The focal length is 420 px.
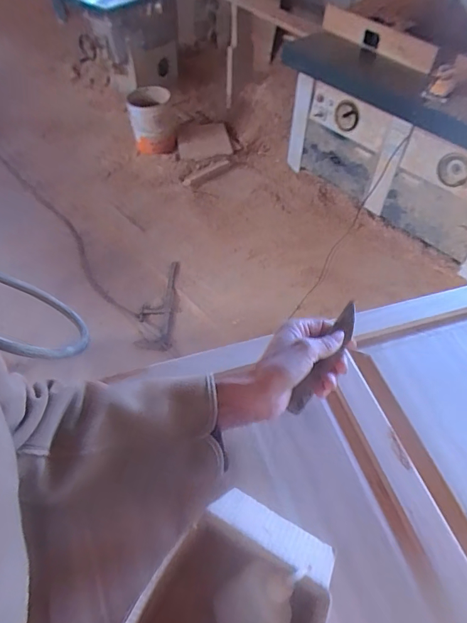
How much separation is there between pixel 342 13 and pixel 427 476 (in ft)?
8.519

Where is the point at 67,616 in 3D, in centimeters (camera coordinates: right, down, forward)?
(-14.0, 25.7, 35.6)

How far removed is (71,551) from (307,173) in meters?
2.595

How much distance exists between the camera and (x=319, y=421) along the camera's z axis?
0.463m

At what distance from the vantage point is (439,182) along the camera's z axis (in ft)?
6.606

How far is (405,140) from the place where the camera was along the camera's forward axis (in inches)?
77.85

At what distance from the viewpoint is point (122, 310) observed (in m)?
2.128

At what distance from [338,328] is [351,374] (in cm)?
7.0

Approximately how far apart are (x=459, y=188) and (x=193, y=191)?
4.895ft

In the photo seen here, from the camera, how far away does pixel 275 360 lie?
0.402m

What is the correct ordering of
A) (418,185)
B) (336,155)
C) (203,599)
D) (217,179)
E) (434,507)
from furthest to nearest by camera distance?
(217,179)
(336,155)
(418,185)
(434,507)
(203,599)

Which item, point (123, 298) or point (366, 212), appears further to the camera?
point (366, 212)

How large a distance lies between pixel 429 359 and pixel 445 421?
8.3cm

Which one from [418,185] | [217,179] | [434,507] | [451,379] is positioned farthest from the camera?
[217,179]

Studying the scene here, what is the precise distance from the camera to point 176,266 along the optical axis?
2255mm

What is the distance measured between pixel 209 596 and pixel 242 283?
1.969 meters

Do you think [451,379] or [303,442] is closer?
[303,442]

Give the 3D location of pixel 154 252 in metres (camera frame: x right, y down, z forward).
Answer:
(-0.440, -0.328, 2.359)

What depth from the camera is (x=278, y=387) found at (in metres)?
0.397

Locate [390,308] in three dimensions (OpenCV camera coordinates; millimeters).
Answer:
(213, -5, 575)

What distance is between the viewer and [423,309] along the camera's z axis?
22.71 inches

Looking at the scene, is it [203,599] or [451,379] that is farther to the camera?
[451,379]

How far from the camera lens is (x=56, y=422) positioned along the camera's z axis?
378 millimetres
